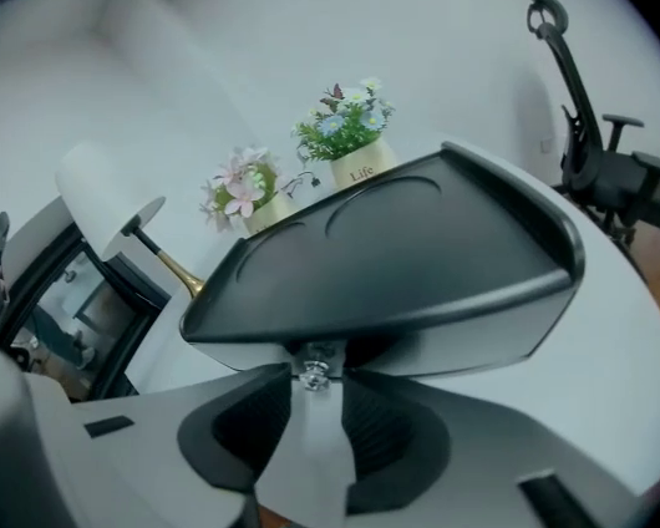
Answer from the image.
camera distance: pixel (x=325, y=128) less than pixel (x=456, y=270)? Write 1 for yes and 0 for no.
0
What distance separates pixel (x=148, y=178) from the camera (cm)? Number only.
58
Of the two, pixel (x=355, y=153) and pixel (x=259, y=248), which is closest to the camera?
pixel (x=259, y=248)
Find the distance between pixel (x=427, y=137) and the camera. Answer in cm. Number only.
42
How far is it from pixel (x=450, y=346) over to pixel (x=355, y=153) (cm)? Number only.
31
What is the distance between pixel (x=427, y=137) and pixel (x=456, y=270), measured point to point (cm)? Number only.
53
